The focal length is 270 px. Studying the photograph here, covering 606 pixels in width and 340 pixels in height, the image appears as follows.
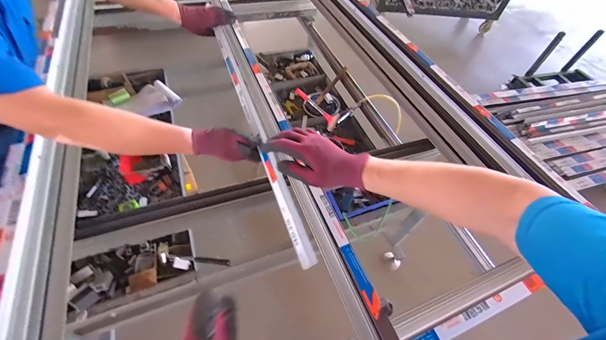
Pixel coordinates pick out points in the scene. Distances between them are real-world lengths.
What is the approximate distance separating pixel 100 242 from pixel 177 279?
0.896 ft

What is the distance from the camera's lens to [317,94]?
1.544 metres

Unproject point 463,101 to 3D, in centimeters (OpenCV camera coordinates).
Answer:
(53.4, -22.8, 89.4)

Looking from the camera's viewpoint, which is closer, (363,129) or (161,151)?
(161,151)

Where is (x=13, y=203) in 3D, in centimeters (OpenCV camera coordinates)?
(-59.1, 6.8, 54.9)

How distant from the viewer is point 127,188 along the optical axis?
1149 millimetres

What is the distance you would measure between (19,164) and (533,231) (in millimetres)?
967

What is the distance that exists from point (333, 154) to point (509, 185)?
0.254 metres

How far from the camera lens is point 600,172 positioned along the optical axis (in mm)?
1837

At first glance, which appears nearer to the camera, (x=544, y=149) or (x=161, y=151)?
(x=161, y=151)

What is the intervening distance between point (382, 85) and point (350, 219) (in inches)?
24.81

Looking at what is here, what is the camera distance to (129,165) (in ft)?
3.632

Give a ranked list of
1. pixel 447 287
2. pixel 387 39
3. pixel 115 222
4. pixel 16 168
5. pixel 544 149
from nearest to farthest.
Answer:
pixel 16 168, pixel 115 222, pixel 387 39, pixel 447 287, pixel 544 149

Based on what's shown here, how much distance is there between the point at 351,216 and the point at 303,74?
100.2 centimetres

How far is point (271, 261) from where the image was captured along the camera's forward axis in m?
1.010

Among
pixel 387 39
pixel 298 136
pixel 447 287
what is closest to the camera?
pixel 298 136

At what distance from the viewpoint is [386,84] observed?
1204mm

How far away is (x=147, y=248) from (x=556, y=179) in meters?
1.317

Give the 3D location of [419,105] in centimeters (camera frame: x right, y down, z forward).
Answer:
(45.6, -25.1, 105.3)

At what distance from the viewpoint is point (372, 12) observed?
119.0cm

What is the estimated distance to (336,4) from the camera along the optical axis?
1.404 m

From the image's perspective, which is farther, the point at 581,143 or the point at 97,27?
the point at 581,143

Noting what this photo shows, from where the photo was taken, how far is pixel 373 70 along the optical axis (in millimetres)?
1255
